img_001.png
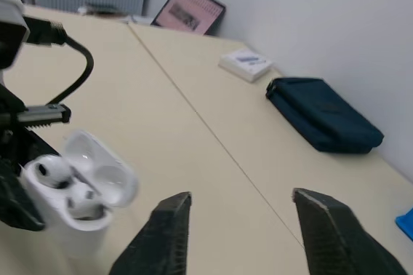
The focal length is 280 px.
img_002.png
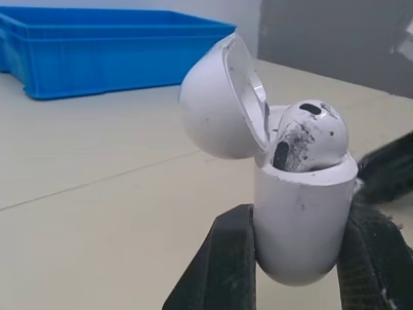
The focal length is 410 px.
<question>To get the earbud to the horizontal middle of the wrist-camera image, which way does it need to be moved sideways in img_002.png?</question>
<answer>Left.</answer>
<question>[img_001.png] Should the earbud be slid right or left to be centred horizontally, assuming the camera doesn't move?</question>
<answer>Right.</answer>
